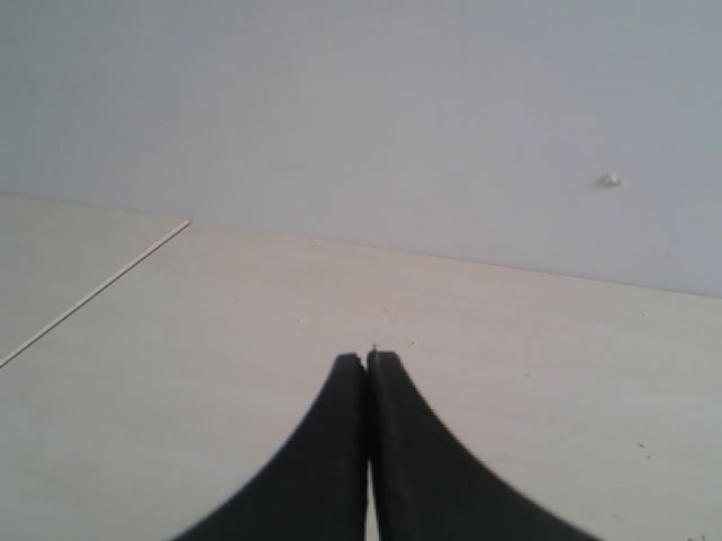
the depth at the surface at (596, 100)? Tell me briefly.
=> Maybe 23.6 in.
Is the surface at (442, 471) or is the surface at (231, 462) the farther one from the camera? Tell me briefly.
=> That's the surface at (231, 462).
I wonder if the surface at (124, 293) is further away from the camera than the surface at (352, 157). True or false?
=> false
If I'm looking through this camera, how far away is the surface at (388, 293)? Tell me briefly.
=> It's about 24.8 in away.
Tell me the distance from the viewpoint to the surface at (508, 470). Tell me briefly.
=> It's roughly 15.7 in from the lens.
